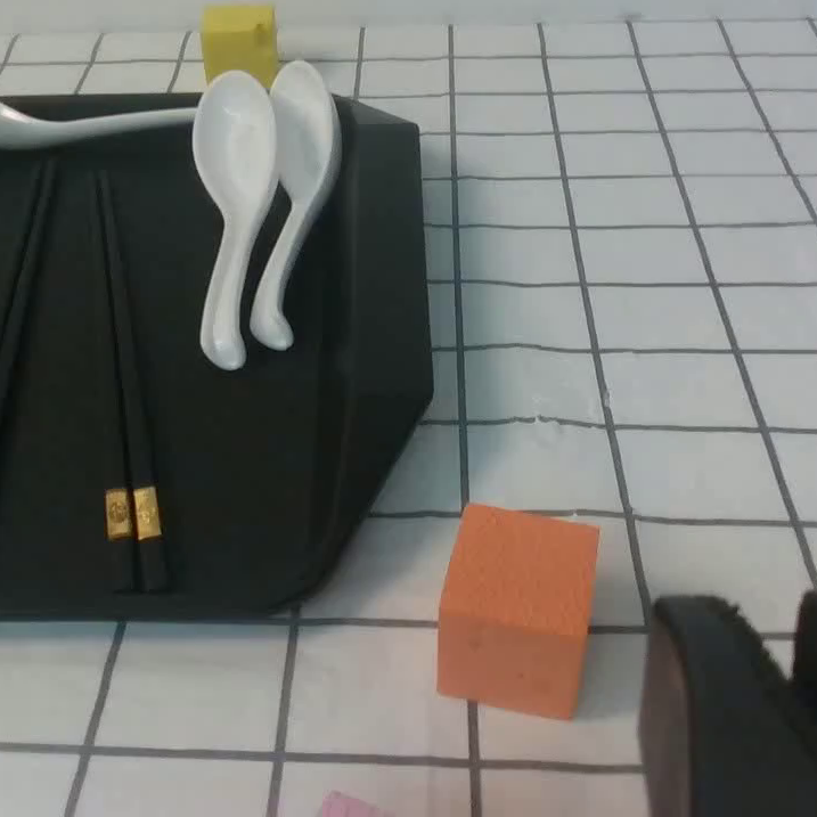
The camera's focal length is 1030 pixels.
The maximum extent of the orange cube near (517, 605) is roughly 4.8 cm.
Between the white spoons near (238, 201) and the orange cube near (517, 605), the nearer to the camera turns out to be the orange cube.
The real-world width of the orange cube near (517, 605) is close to 3.4 cm.
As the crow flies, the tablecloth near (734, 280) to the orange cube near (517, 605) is 19.6 cm.
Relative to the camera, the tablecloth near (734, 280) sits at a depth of 37.5 cm.
